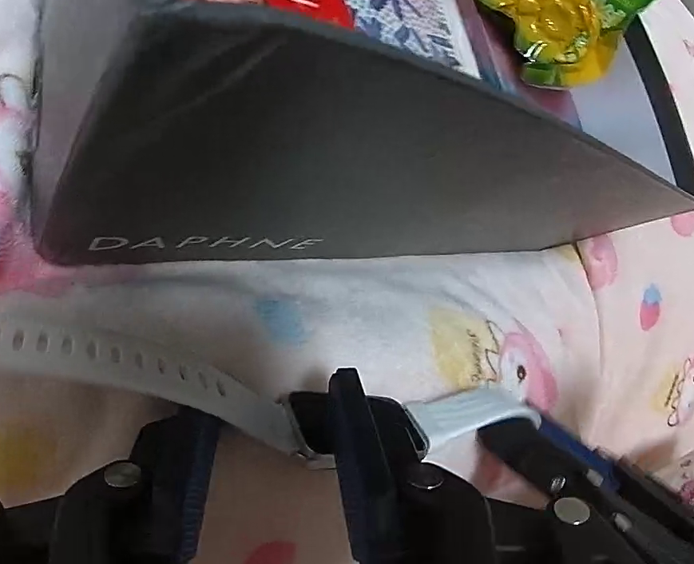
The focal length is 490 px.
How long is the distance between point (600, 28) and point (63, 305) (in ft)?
0.948

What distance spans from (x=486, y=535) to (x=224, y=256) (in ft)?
0.339

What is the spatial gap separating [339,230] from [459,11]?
0.148 meters

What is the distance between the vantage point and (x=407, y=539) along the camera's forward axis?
73mm

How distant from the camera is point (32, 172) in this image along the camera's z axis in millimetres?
101

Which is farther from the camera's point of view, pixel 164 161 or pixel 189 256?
pixel 189 256

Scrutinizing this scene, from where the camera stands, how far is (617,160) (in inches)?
4.28

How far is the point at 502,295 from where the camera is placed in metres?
0.229

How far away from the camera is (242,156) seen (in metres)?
0.074

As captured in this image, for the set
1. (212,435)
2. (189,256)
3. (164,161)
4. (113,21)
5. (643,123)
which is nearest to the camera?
(113,21)

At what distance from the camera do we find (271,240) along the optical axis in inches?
5.13

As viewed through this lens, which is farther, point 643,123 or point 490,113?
point 643,123

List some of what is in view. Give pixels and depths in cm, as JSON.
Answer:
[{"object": "watch", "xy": [315, 425], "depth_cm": 12.7}, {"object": "black box", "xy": [275, 153], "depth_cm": 7.5}]

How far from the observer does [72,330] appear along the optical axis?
99 mm

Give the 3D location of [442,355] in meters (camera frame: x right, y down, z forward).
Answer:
(0.035, 0.027, 0.178)

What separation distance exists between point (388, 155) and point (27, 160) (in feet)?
0.302

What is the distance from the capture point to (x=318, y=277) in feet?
0.528

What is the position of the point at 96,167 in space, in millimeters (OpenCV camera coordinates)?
(-37, -17, 64)
